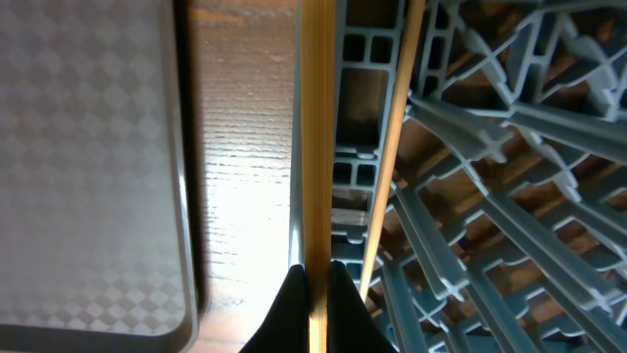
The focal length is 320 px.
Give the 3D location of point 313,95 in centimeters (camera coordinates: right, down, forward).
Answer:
(0.1, -1.9, 7.5)

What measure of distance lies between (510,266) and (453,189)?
2.79 inches

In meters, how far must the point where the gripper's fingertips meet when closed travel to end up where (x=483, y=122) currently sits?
0.078

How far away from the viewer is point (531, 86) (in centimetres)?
16.3

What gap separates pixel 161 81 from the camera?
182mm

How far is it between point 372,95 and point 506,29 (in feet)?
0.237

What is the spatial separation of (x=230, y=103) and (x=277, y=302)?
142 millimetres

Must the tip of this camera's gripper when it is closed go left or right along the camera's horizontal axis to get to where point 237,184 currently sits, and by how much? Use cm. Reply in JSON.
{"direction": "left", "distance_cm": 4.7}

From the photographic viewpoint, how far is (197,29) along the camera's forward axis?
0.174m

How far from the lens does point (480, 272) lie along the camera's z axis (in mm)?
203

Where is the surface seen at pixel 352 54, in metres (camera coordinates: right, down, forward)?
(0.022, -0.062, 0.163)

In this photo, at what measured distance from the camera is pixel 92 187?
8.24 inches

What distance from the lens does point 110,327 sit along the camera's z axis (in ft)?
0.834

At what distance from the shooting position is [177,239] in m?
0.221

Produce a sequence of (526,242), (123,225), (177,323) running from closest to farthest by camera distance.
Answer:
1. (526,242)
2. (123,225)
3. (177,323)

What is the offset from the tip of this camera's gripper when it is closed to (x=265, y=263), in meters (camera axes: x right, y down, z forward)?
(-0.032, 0.028, 0.133)

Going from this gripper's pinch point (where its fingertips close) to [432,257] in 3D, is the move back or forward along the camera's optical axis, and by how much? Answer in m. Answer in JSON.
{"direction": "forward", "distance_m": 0.034}

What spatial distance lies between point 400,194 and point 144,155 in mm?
159

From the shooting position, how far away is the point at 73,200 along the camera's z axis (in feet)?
0.699

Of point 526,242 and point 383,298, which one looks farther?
point 383,298

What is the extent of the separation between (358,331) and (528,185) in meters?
0.168

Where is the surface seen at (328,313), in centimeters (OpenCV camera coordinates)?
(0.4, 3.3, 7.6)

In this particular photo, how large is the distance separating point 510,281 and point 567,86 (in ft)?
0.437

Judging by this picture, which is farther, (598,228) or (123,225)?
(123,225)

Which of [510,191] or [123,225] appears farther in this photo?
[123,225]

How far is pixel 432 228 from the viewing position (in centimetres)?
14.8

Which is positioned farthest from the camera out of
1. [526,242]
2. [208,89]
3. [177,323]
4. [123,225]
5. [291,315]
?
[177,323]
